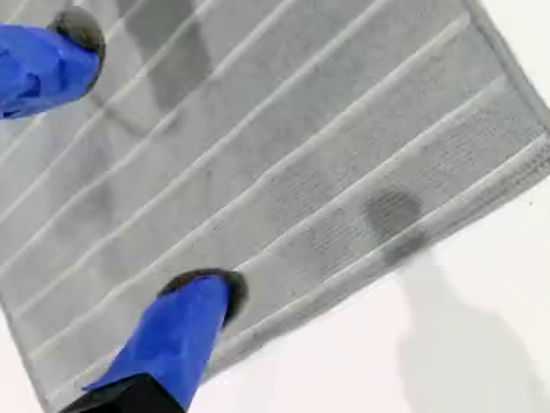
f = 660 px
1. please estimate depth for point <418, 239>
About 240 mm.
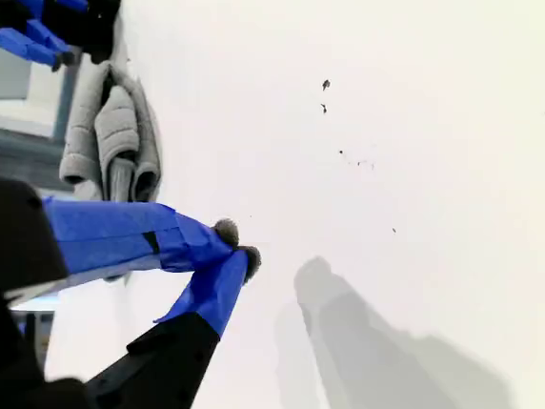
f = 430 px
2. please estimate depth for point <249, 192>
About 196 mm.
